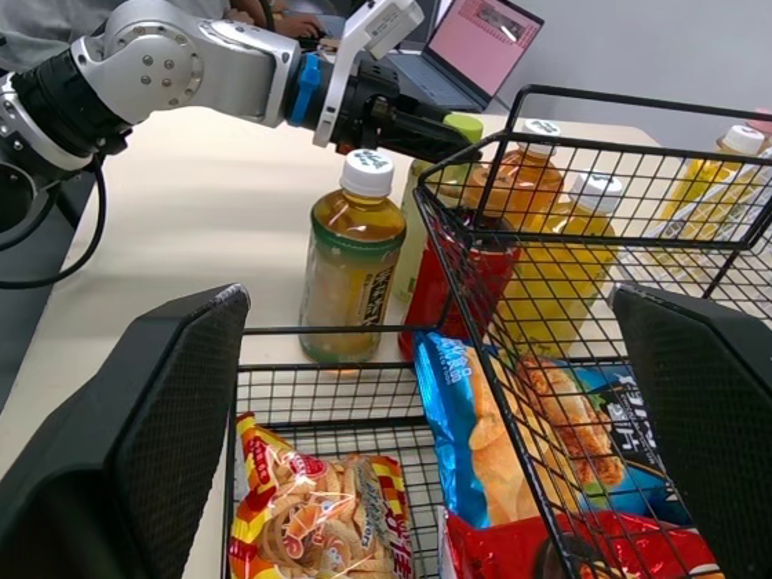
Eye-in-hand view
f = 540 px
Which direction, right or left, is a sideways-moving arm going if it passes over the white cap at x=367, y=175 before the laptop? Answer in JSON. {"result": "right"}
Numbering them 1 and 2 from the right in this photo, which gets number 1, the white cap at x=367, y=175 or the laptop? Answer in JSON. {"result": "the laptop"}
